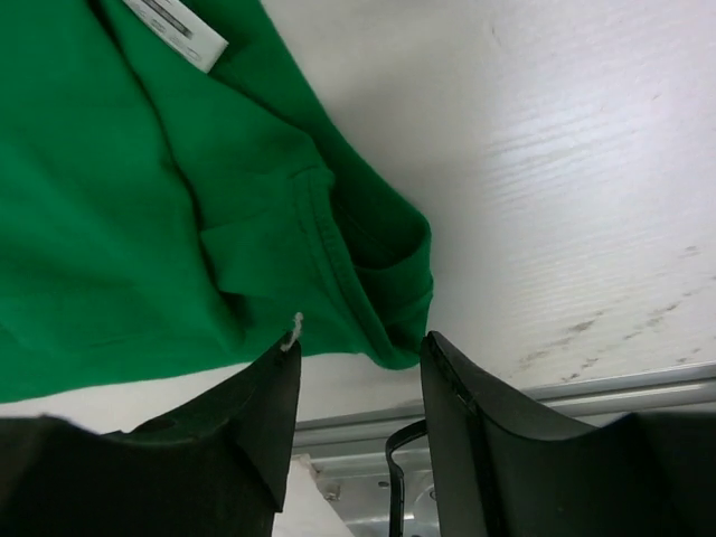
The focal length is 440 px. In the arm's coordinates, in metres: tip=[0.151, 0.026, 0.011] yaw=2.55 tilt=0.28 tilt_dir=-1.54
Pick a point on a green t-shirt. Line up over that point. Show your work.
Green t-shirt: pixel (187, 207)
Going straight down, the gripper lands at: (357, 340)
Offset right in the image ≈ -0.059 m
Offset up in the image ≈ 0.038 m
Image right, in the arm's axes = (cos(yaw), sin(yaw)) = (cos(2.55), sin(2.55)) = (-0.830, 0.558)
Image up, in the arm's axes = (-sin(yaw), cos(yaw)) = (-0.558, -0.830)
Move = offset right · image right + offset up · image up = -0.059 · (-0.830, 0.558) + 0.038 · (-0.558, -0.830) = (0.028, -0.064) m
Target = tip + move = (0.151, 0.026) + (0.028, -0.064) = (0.179, -0.038) m
Length of the move = √(0.028² + (-0.064)²) = 0.070 m
Lined up before moving (within 0.02 m)? 0.070 ≥ 0.02, so no
